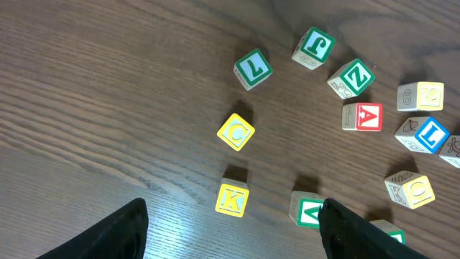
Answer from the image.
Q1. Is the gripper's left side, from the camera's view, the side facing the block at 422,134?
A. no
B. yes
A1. A

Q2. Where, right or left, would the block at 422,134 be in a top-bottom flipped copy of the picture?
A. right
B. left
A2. A

